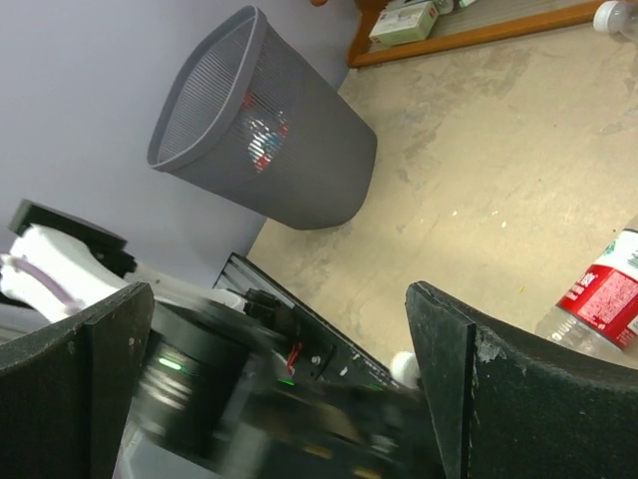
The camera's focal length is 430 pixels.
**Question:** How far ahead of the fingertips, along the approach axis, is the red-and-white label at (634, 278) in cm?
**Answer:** The red-and-white label at (634, 278) is 12.0 cm ahead.

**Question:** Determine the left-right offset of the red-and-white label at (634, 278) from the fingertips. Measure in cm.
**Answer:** Roughly 29.8 cm to the right for the red-and-white label at (634, 278).

